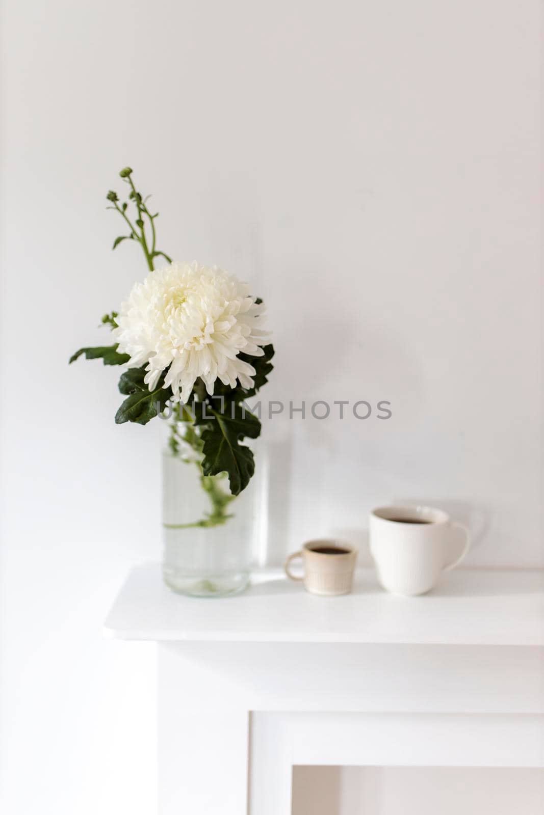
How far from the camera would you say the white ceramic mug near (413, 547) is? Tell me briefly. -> It's 1.22m away.
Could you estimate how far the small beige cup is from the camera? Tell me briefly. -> Maybe 1.23m.
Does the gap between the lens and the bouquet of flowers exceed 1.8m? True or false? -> False
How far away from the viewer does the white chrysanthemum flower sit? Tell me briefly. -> That's 1.11m.
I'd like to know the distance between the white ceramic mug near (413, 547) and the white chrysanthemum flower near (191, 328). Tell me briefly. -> It comes to 0.37m.
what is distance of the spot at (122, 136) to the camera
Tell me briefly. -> It's 1.29m away.
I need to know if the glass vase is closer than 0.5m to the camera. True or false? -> False
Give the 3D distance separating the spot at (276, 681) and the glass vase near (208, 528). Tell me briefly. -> They're about 0.20m apart.
